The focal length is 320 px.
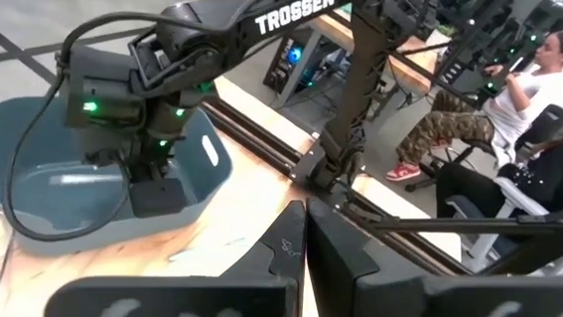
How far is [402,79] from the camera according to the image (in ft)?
5.560

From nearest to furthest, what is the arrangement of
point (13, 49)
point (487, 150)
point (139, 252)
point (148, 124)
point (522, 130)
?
point (148, 124) < point (139, 252) < point (13, 49) < point (522, 130) < point (487, 150)

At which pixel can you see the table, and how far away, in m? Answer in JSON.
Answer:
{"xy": [410, 67], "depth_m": 1.742}

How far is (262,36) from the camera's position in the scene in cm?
32.4

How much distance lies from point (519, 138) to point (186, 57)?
2357 mm

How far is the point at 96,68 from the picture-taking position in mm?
277

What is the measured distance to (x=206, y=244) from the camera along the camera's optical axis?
489 mm

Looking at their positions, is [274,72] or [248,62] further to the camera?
[248,62]

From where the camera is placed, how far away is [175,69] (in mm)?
286

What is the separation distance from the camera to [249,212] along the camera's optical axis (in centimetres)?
57.3

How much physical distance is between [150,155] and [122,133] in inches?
1.90

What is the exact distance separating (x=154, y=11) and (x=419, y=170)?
2.556 metres

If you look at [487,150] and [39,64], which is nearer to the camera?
[39,64]

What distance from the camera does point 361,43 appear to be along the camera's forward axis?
433mm

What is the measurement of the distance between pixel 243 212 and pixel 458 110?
2098mm

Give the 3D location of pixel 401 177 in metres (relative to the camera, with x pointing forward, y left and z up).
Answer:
(2.377, -0.878, -0.138)

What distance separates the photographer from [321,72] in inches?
110.96

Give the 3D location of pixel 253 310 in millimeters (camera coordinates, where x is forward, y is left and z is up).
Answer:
(36, 3, -17)
